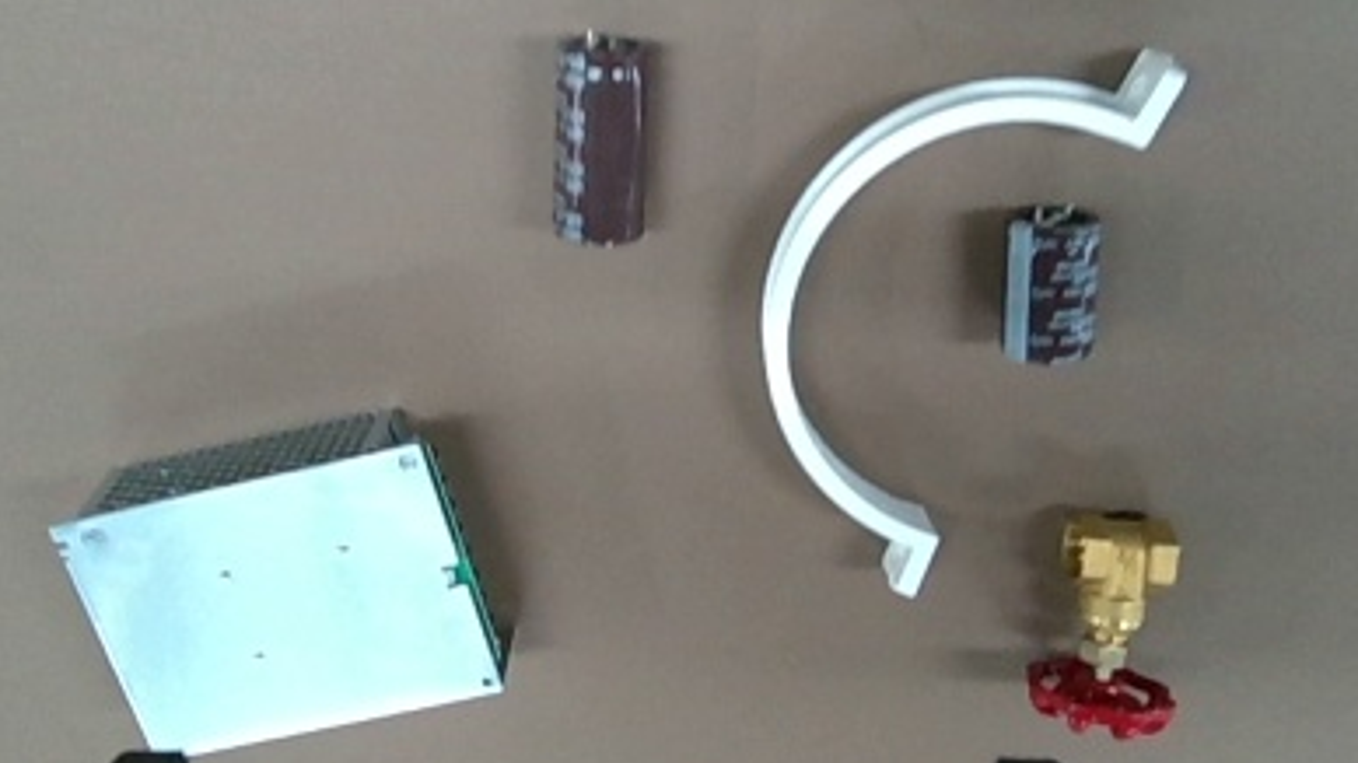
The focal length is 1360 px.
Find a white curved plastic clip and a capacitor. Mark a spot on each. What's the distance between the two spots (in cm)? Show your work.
White curved plastic clip: at (1128, 113), depth ≈ 42.0 cm
Capacitor: at (600, 68), depth ≈ 41.0 cm
Offset across the image ≈ 16.4 cm
Depth offset = 42.0 − 41.0 = 1.0 cm
Total distance = √(offset across the image² + depth offset²) = √(16.4² + 1.0²) = 16.4 cm
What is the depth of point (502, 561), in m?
0.496
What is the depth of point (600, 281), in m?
0.459
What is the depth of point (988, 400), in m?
0.476
